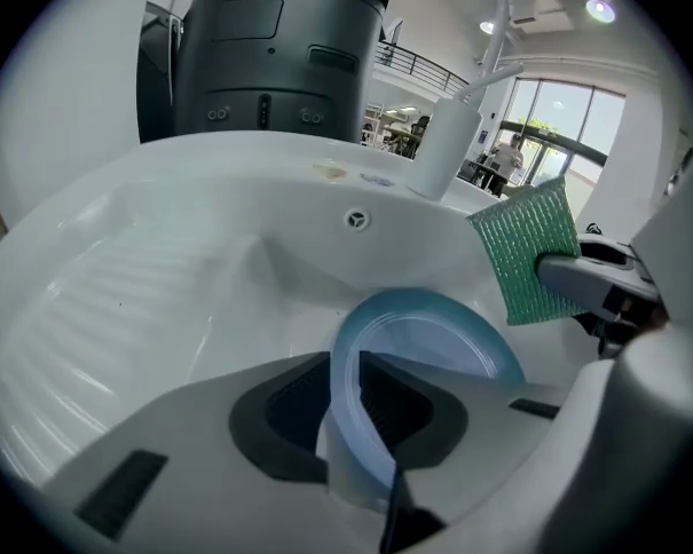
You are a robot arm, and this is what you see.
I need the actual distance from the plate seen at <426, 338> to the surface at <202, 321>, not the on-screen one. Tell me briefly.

About 25.5 centimeters, straight-line.

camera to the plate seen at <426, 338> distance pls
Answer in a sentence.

The camera is 22.8 centimeters from the plate seen at <426, 338>.

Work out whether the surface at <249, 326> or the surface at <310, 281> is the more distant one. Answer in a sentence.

The surface at <310, 281> is the farther one.

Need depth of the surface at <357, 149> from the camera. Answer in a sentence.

It's about 20.1 centimeters away.

